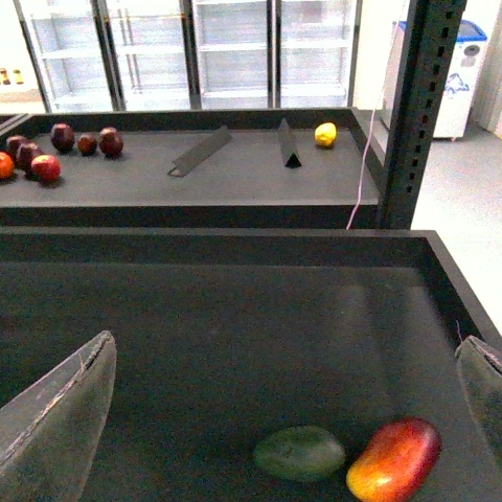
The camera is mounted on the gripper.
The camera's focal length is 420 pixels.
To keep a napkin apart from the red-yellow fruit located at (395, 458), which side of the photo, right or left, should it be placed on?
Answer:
left
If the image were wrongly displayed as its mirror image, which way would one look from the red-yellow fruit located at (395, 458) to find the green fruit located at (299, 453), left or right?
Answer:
right
